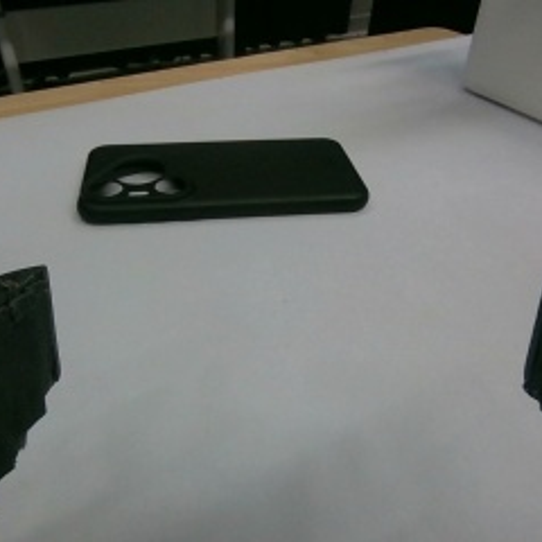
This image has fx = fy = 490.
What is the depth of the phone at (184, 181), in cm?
28.8
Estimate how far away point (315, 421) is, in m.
0.181
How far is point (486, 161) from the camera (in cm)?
33.9
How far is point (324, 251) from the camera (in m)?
0.256
